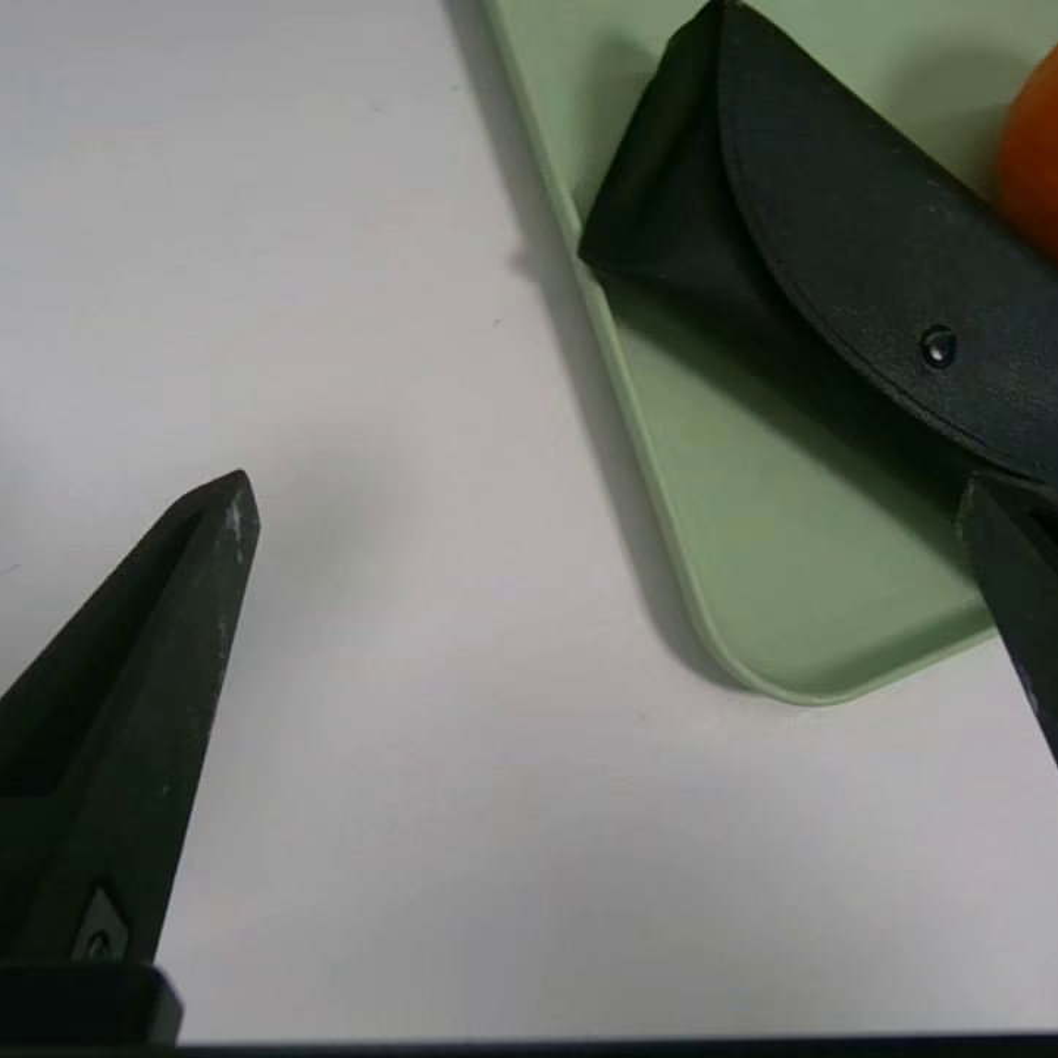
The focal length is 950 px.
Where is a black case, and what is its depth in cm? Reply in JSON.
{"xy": [778, 215], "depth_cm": 21.4}
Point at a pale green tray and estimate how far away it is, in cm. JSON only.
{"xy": [829, 592], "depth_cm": 25.2}
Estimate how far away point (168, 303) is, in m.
0.220
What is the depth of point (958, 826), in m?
0.258
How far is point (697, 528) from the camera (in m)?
0.244
